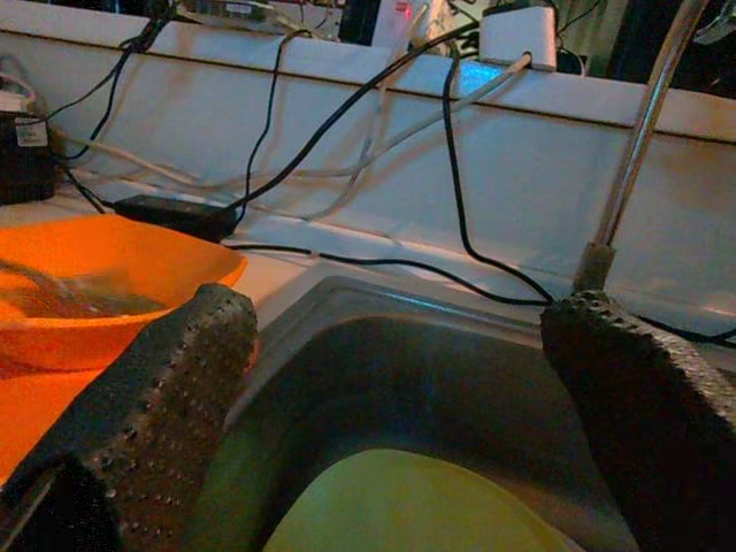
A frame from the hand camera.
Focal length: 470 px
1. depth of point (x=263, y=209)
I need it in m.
~0.571 m
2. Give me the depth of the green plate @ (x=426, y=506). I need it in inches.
~13.9 in
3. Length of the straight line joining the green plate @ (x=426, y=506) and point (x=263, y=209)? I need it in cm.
~38.2 cm
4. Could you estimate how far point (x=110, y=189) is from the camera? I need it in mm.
~613 mm
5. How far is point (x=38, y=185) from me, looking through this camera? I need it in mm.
~588 mm
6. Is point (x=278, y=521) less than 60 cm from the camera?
yes
